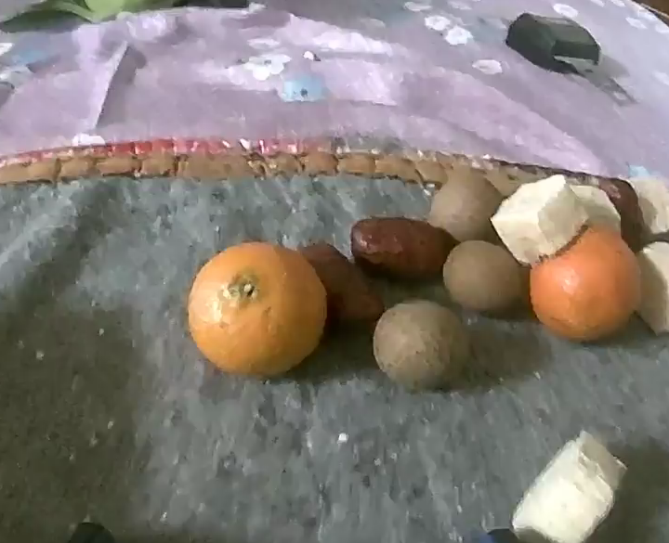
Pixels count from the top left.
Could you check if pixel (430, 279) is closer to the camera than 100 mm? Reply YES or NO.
NO.

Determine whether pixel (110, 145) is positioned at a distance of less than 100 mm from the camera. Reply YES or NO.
NO.

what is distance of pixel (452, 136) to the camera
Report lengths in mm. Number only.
234

